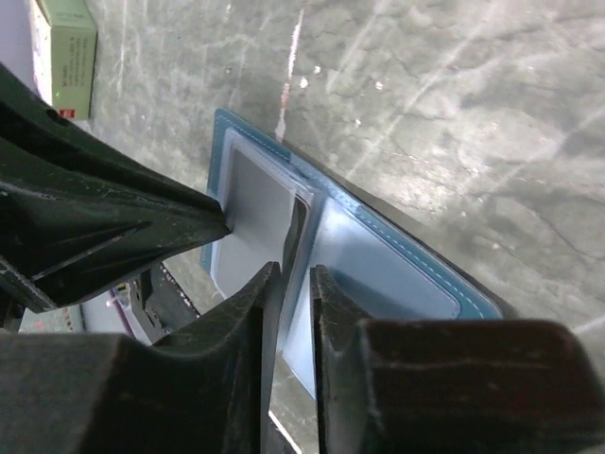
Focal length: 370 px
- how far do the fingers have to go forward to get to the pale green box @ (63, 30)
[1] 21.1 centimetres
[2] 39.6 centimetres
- [1] 21.1 centimetres
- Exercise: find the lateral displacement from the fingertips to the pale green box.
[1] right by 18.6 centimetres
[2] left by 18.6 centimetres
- [2] left by 18.6 centimetres
